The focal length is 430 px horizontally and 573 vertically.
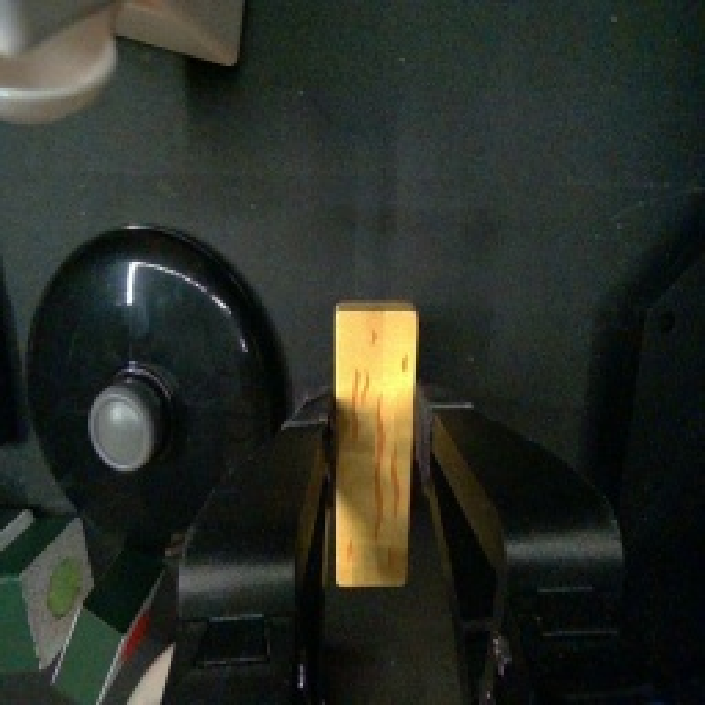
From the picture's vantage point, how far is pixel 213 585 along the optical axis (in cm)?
7.0

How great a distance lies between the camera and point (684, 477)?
0.565 feet

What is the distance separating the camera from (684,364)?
0.164 meters

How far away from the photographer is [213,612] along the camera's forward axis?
71mm

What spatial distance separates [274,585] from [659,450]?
6.64 inches

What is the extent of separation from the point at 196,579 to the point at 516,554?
2.07 inches

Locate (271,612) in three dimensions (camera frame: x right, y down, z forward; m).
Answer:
(-0.014, 0.032, 0.071)

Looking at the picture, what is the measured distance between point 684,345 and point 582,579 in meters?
0.130

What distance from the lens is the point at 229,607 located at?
2.78 inches

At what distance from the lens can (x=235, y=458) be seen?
0.610 feet

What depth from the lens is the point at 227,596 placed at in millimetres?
70

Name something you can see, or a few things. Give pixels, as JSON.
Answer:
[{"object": "egg block", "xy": [378, 442]}, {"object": "pale knob", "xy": [133, 386]}]

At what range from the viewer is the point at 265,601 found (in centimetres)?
7.0

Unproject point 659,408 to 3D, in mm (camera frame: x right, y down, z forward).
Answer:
(120, 17, 168)
